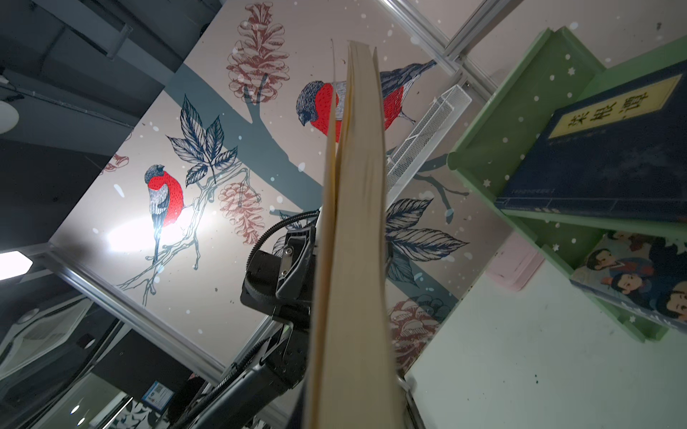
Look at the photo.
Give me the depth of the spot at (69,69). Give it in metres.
Close to 2.148 m.
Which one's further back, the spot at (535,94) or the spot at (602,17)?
the spot at (602,17)
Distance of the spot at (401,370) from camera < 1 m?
yes
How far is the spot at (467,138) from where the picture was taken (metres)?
Depth: 0.281 m.
